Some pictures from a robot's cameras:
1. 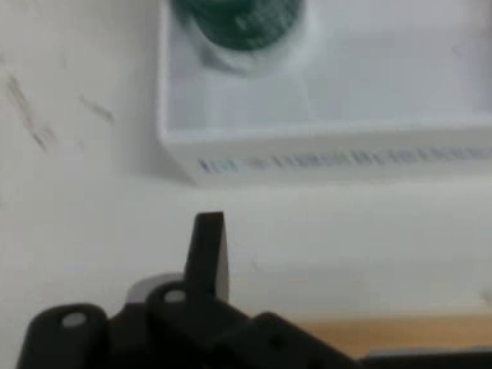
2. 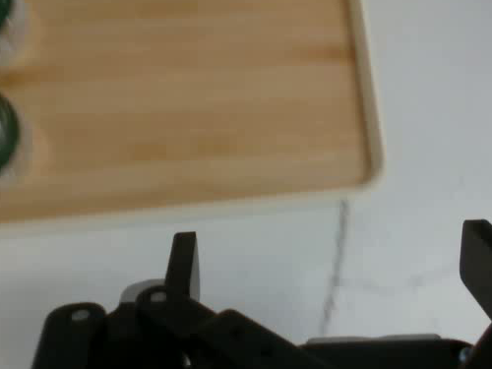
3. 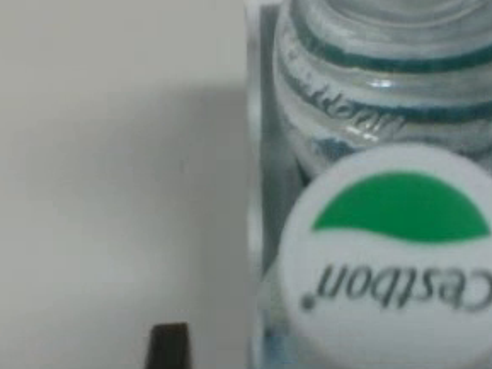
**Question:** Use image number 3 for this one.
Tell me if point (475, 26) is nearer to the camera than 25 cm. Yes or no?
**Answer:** Yes

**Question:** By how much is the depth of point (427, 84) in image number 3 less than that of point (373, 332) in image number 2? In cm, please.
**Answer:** 18.9

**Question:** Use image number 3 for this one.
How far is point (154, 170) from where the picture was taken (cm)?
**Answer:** 34.9

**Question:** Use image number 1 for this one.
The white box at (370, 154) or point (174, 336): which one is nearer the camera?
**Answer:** point (174, 336)

